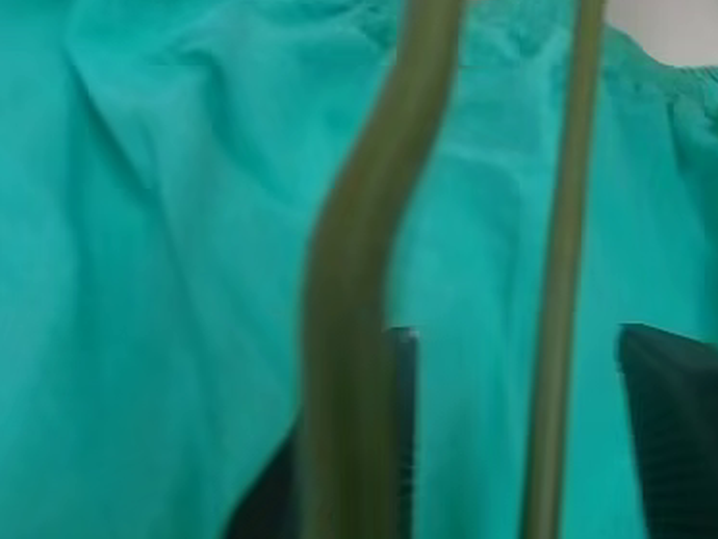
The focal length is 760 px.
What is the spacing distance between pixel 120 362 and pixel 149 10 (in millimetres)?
105

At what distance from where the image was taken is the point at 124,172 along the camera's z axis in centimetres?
18.4

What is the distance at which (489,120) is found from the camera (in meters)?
0.194

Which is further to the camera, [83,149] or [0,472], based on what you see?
[83,149]

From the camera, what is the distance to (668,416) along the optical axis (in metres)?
0.078

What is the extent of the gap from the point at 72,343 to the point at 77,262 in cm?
1.9

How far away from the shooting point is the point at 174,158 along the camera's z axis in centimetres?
17.8

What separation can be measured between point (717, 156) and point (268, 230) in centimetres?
12.5

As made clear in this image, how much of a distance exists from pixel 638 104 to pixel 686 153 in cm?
1.9

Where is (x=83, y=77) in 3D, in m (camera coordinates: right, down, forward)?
(-0.066, -0.047, 0.195)

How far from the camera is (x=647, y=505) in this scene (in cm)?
8.7

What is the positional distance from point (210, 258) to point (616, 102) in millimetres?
120

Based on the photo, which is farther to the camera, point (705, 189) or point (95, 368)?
point (705, 189)

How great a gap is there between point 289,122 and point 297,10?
0.043 m

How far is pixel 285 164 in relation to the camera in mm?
184

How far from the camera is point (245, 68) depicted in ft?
0.642

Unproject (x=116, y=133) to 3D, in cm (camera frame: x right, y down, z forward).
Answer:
(-5.5, -3.1, 18.3)

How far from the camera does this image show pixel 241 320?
15.7 cm

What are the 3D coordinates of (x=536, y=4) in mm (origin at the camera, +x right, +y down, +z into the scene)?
(53, -79, 223)

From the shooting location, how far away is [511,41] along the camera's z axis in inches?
8.34

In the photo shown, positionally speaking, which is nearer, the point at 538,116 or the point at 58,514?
the point at 58,514
